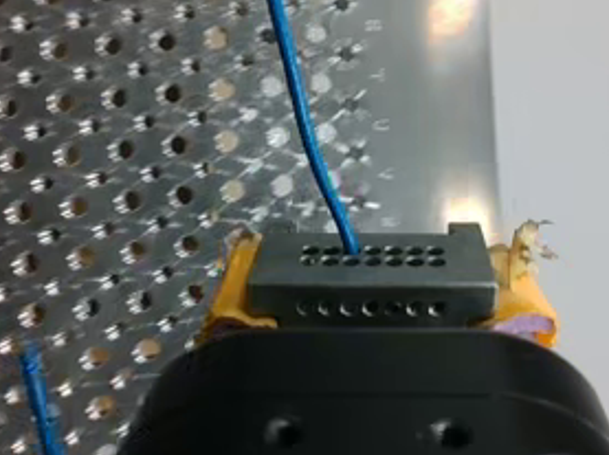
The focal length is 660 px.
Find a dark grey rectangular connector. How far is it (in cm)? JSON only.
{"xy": [418, 278], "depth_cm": 11.2}
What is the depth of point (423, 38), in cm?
27.4
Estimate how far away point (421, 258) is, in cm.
11.8
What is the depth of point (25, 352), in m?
0.26
